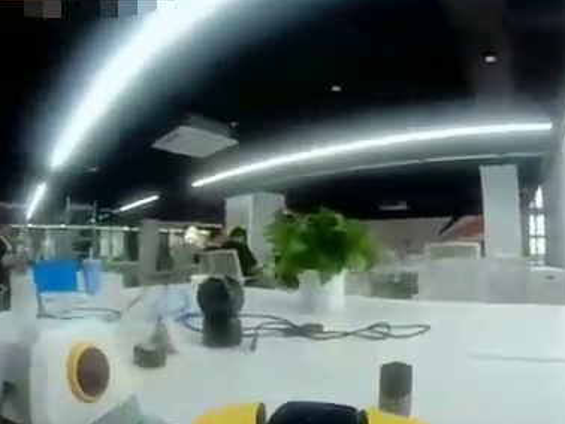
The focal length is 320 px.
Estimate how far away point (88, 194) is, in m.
4.225
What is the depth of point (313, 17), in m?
1.895
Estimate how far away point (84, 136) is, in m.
3.065
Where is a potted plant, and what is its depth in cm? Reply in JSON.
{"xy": [319, 247], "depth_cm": 89.4}
